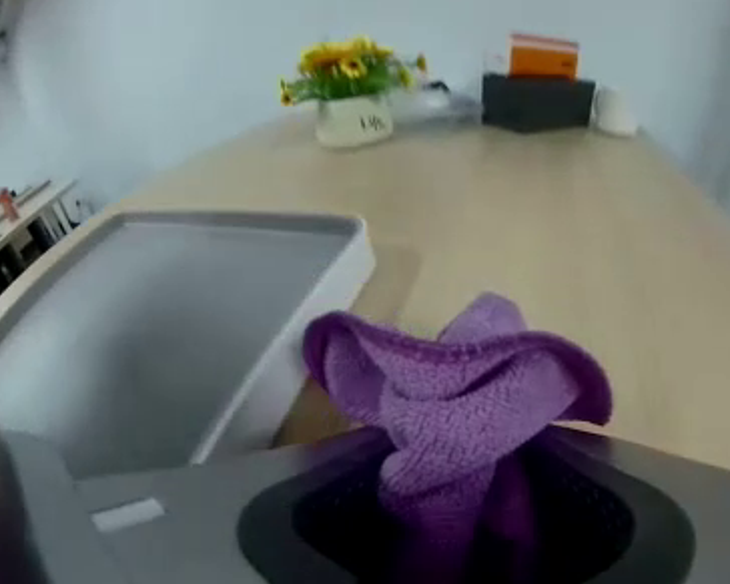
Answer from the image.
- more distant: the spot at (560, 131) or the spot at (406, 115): The spot at (406, 115)
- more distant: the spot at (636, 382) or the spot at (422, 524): The spot at (636, 382)
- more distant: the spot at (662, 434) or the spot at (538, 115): The spot at (538, 115)
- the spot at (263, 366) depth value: 12 centimeters
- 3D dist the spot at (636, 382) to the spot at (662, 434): 3 centimeters
